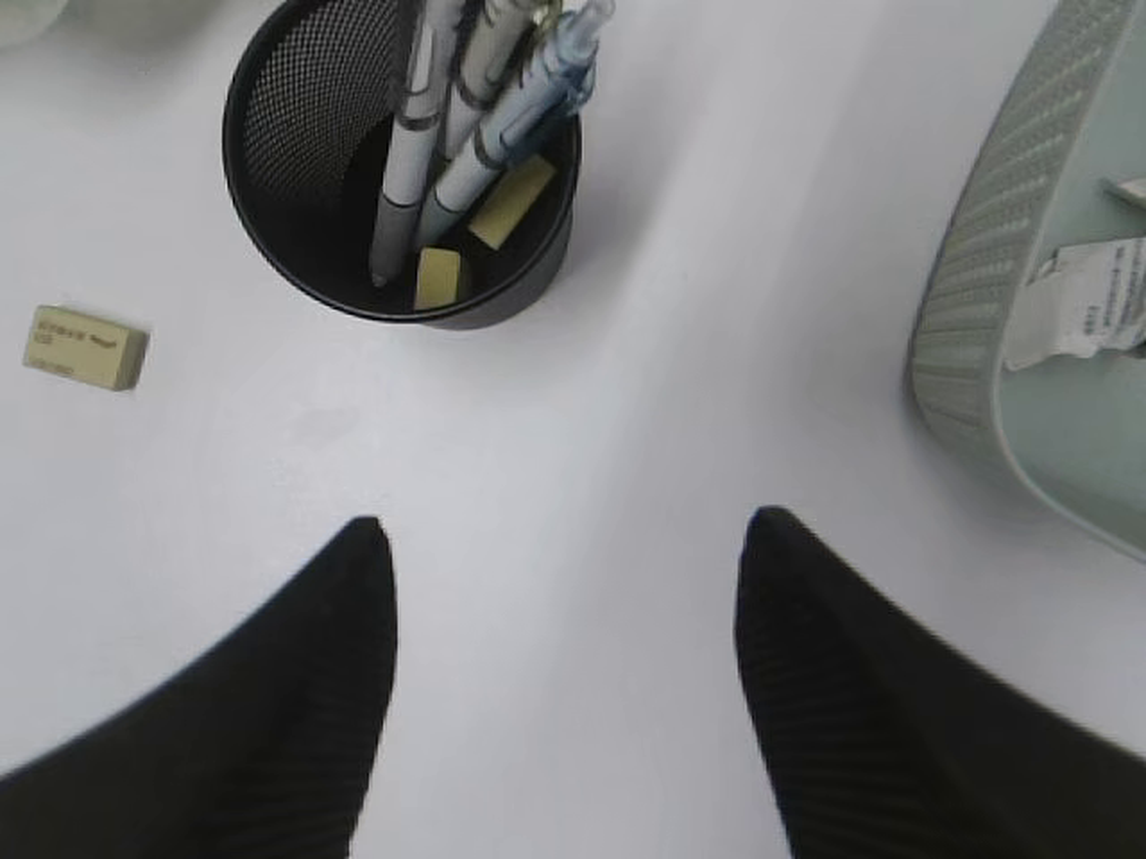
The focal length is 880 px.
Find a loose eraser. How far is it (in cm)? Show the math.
Pixel: (83, 349)
Edge pixels: (76, 379), (95, 316)
Apparent size = √((95 − 76)² + (379 − 316)²) = 66 px
Physical size ≈ 2.2 cm
Distance from the camera = focal length × physical size / apparent size = 880 × 2.2 / 66 = 29.3 cm
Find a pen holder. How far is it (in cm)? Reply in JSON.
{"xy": [403, 161], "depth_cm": 23.4}
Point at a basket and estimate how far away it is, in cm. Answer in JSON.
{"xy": [1003, 305], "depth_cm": 21.7}
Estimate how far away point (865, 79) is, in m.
0.30
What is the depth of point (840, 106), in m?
0.30
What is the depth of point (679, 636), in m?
0.30
